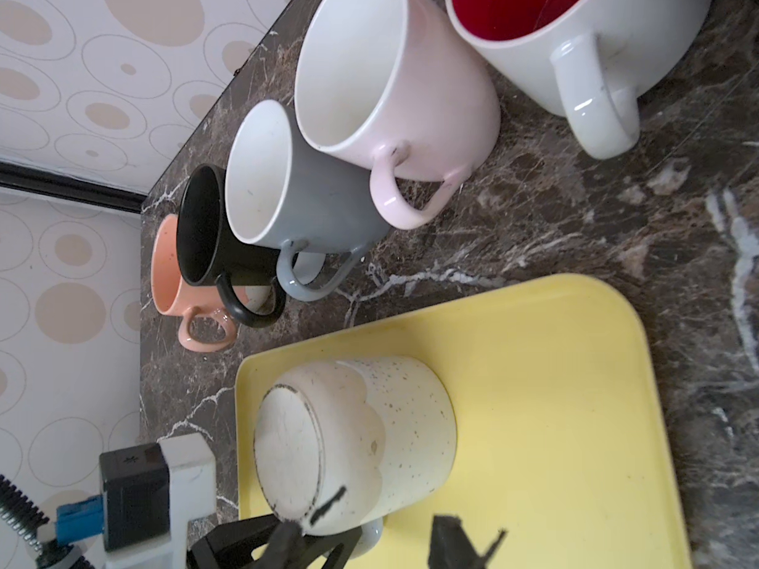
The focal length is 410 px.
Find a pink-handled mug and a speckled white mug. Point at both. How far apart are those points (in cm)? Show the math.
Pink-handled mug: at (395, 93), depth ~ 17.6 cm
Speckled white mug: at (354, 432), depth ~ 20.8 cm
Offset across the image ~ 14.5 cm
Depth offset = 20.8 - 17.6 = 3.2 cm
Distance = sqrt(offset across the image**2 + depth offset**2) = sqrt(14.5**2 + 3.2**2) = 14.8 cm
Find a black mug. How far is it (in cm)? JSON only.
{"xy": [222, 262], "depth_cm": 29.9}
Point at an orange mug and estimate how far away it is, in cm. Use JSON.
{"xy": [185, 301], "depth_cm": 37.2}
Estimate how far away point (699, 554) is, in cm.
16.9
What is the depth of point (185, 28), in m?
0.507
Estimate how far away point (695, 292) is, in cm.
17.5
